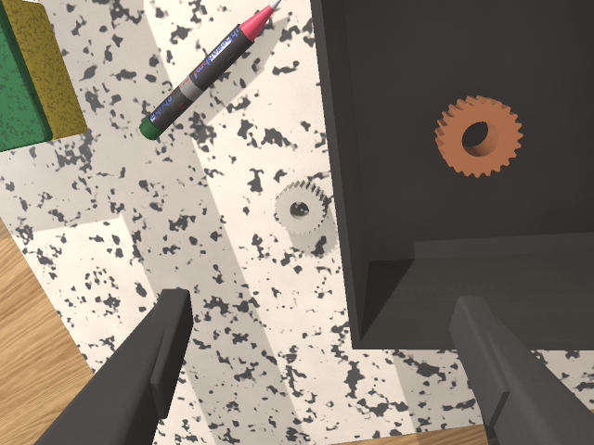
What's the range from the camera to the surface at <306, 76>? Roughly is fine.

around 9 inches

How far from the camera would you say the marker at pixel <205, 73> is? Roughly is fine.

around 9 inches

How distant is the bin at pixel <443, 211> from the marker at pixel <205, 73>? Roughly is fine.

around 5 inches

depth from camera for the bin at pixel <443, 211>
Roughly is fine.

around 9 inches

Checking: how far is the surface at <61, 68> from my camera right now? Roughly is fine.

around 9 inches

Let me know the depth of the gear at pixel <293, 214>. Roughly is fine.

around 9 inches

